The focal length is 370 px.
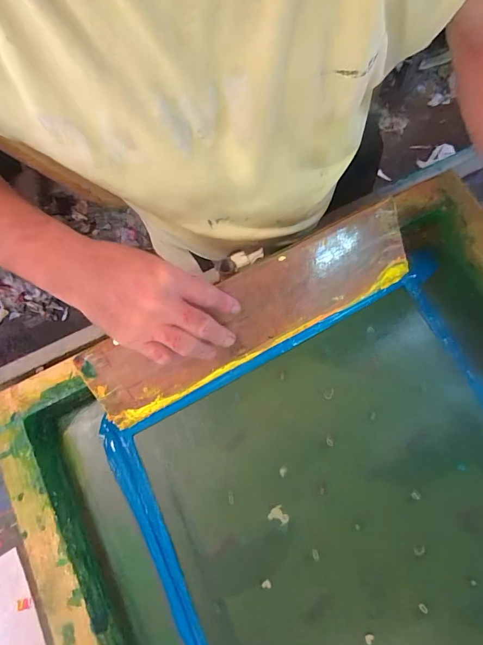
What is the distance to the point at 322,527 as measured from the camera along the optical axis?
39.7cm

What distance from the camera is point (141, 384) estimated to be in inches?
15.92

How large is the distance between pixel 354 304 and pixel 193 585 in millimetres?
358

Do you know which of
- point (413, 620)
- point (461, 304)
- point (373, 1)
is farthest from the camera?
point (461, 304)

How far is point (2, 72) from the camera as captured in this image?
0.800ft

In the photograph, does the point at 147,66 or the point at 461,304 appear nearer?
the point at 147,66

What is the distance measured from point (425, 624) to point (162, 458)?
12.47 inches

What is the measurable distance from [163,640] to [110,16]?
53.8cm

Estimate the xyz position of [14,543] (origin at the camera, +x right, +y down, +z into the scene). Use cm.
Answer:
(-25.2, 24.6, 40.6)

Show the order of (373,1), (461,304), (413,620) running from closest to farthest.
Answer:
1. (373,1)
2. (413,620)
3. (461,304)

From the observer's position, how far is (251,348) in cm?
42.4

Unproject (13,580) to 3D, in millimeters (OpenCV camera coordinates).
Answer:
(-247, 279, 396)

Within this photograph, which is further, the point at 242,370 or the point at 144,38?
the point at 242,370

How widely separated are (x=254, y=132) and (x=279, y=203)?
99 millimetres

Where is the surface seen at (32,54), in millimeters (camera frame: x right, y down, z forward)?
(-129, -166, 226)

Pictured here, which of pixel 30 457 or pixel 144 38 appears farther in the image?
pixel 30 457

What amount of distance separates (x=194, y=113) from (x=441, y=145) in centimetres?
175.2

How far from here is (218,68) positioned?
0.25 m

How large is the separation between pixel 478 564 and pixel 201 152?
48.6 cm

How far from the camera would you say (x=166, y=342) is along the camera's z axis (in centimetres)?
34.4

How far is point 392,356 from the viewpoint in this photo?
447mm

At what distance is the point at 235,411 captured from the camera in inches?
17.08

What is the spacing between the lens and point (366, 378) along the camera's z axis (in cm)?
43.9
